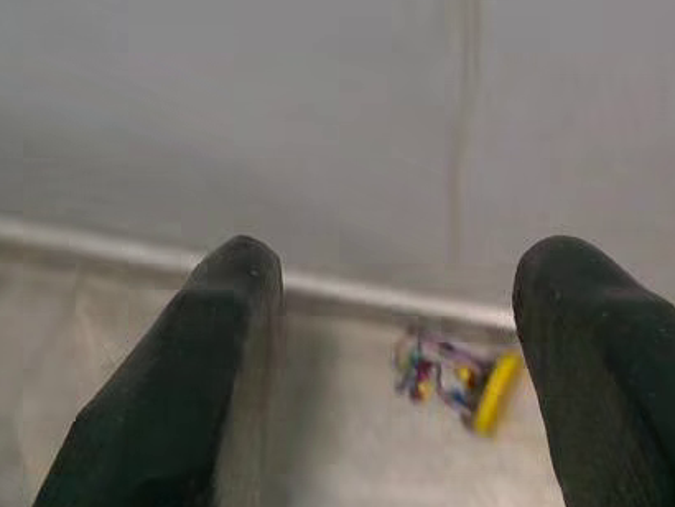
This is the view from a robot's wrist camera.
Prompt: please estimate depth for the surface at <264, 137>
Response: I'd say 39.5 centimetres.

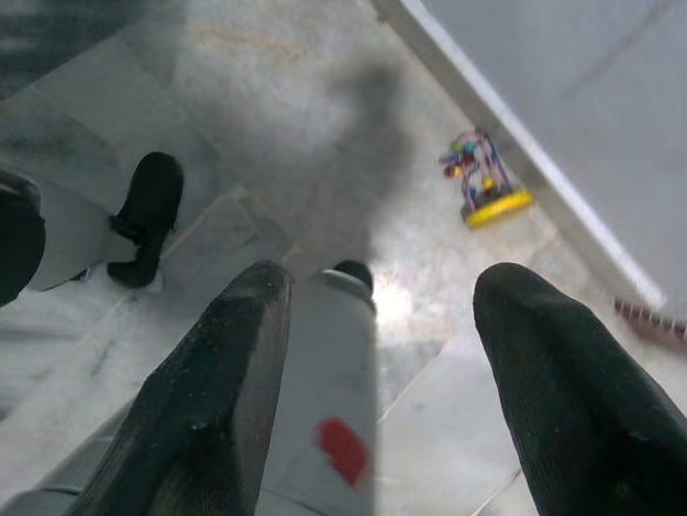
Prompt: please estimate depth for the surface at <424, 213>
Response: I'd say 62.1 centimetres.

